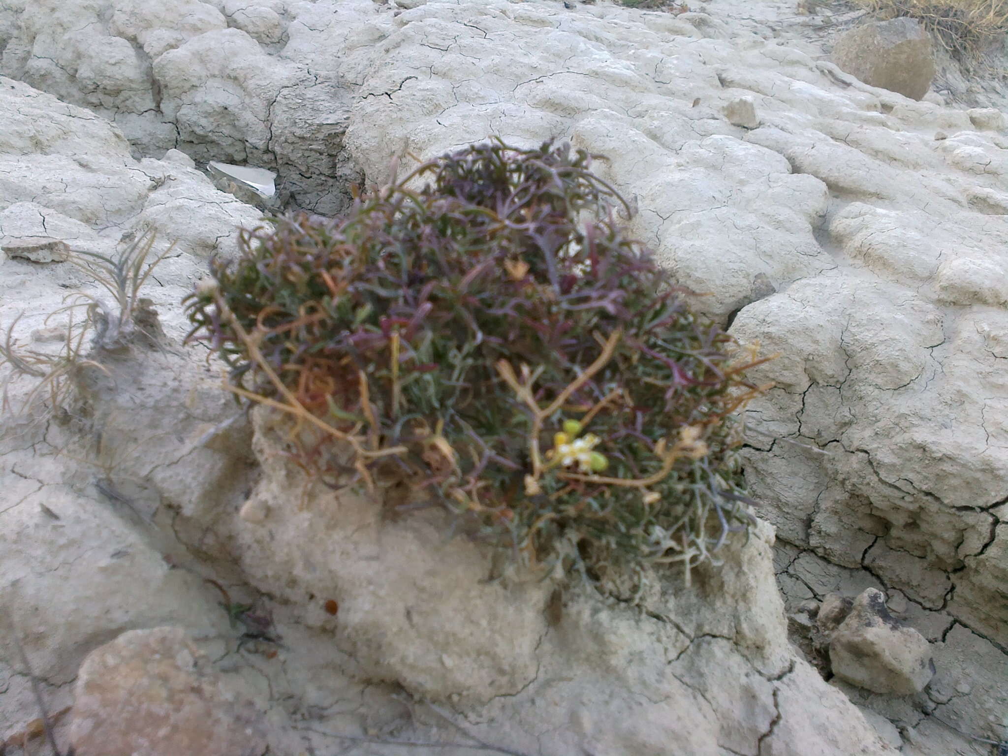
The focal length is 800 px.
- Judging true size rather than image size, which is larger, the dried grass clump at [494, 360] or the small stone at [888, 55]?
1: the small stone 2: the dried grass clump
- 2
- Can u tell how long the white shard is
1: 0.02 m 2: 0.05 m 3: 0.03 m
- 2
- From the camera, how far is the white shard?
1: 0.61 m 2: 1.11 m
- 1
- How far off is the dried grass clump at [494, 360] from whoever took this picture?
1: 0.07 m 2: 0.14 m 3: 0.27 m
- 3
